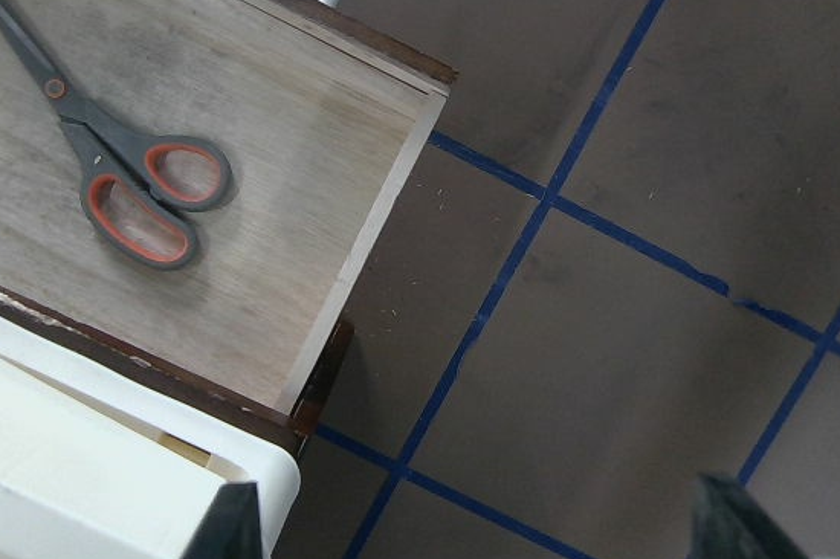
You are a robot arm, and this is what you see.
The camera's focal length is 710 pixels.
The forward offset of the handle at column 126, row 214 from the gripper's fingertips along the gripper's axis is 9.6 inches.
In the plane perpendicular to the gripper's axis, the tool must move to align with the handle at column 126, row 214 by 7.1 inches left and 1.8 inches up.
